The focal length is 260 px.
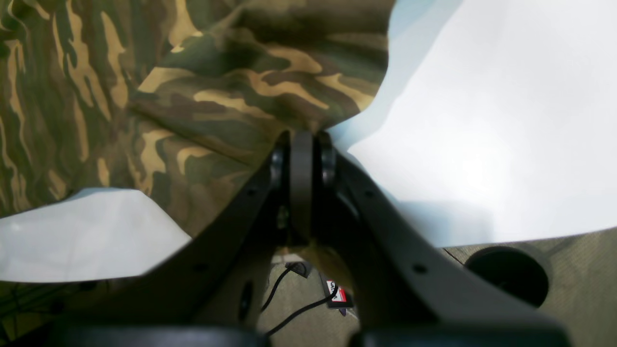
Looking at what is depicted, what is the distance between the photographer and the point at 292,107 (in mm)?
123

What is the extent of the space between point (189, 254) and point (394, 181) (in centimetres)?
10.3

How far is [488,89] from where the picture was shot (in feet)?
0.38

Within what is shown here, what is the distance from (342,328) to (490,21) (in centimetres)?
98.3

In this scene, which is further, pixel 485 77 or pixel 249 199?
pixel 485 77

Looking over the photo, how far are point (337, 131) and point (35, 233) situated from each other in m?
0.29

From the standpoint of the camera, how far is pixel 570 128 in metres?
0.11

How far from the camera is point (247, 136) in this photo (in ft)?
0.45

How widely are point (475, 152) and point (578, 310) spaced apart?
0.97 meters

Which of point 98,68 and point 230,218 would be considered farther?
point 98,68

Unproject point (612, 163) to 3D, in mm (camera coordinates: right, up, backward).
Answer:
(126, 4, -107)

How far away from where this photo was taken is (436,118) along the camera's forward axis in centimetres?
12.4

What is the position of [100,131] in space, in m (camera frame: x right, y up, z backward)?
(-0.138, 0.028, -0.173)

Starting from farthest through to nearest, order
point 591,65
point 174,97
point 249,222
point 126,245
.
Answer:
point 126,245 → point 174,97 → point 591,65 → point 249,222

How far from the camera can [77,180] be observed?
188 millimetres

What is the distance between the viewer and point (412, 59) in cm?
12.3

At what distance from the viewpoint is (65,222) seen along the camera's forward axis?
0.718ft

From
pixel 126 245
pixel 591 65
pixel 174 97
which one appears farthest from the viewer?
pixel 126 245

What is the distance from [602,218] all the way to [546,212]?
0.02m

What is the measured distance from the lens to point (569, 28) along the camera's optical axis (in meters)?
0.10

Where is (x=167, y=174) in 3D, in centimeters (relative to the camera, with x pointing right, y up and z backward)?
(-8.1, 0.0, -15.2)

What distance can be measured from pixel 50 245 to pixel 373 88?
0.987ft

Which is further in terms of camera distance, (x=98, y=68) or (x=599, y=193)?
(x=98, y=68)
